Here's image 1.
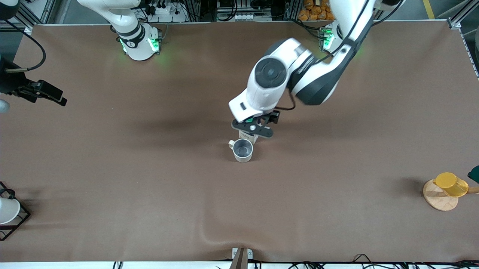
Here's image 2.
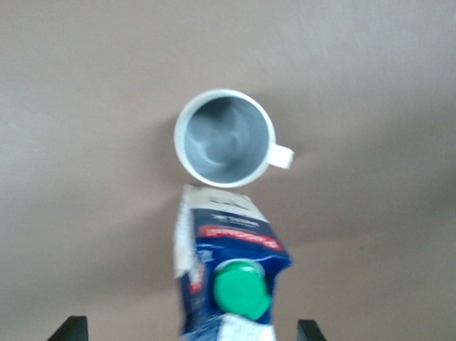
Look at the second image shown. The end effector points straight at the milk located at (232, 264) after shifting 2.1 cm to the right and 1.8 cm up.
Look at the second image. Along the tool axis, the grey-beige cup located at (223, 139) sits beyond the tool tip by 24.1 cm.
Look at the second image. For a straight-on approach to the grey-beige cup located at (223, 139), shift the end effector 1.9 cm to the right and 11.4 cm up.
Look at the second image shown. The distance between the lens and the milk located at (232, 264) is 23.0 cm.
